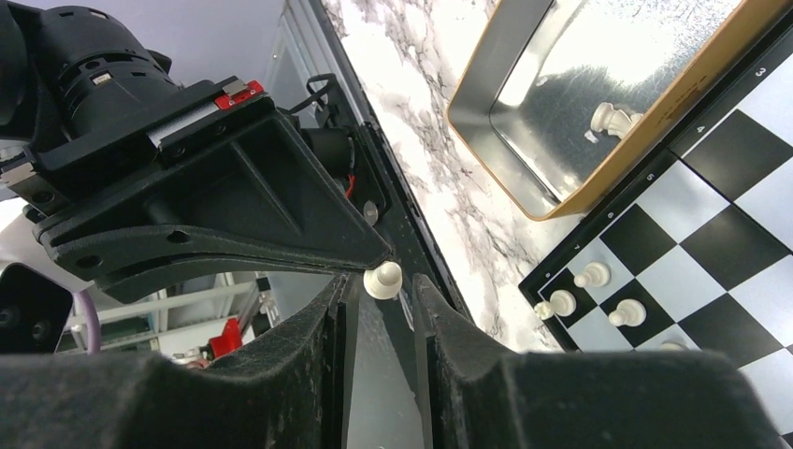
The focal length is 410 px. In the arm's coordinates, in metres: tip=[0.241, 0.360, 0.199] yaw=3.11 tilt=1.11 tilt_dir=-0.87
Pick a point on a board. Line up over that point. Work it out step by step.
Board: pixel (686, 233)
Going straight down, the gripper lands at: (610, 232)
Error right in the picture ≈ 0.040 m
Error up in the picture ≈ 0.004 m
Picture right, in the arm's axes = (cos(yaw), sin(yaw)) = (cos(3.11), sin(3.11)) = (-1.000, 0.032)
Picture up, in the arm's axes = (-sin(yaw), cos(yaw)) = (-0.032, -1.000)
Move = error right * picture right + error up * picture up = 0.040 * (-1.000, 0.032) + 0.004 * (-0.032, -1.000) = (-0.040, -0.003) m
New position = tip + move = (0.241, 0.360) + (-0.040, -0.003) = (0.201, 0.357) m
Distance to move = sqrt((-0.040)^2 + (-0.003)^2) = 0.040 m
Lined up to begin with (within 0.02 m)? 0.040 >= 0.02, so no
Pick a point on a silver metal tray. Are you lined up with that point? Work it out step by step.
Silver metal tray: pixel (570, 55)
Going straight down, the gripper lands at: (610, 232)
Error right in the picture ≈ -0.038 m
Error up in the picture ≈ 0.112 m
Picture right, in the arm's axes = (cos(yaw), sin(yaw)) = (cos(3.11), sin(3.11)) = (-1.000, 0.032)
Picture up, in the arm's axes = (-sin(yaw), cos(yaw)) = (-0.032, -1.000)
Move = error right * picture right + error up * picture up = -0.038 * (-1.000, 0.032) + 0.112 * (-0.032, -1.000) = (0.034, -0.113) m
New position = tip + move = (0.241, 0.360) + (0.034, -0.113) = (0.275, 0.247) m
Distance to move = sqrt(0.034^2 + (-0.113)^2) = 0.118 m
Lined up (within 0.02 m)? 0.118 >= 0.02, so no
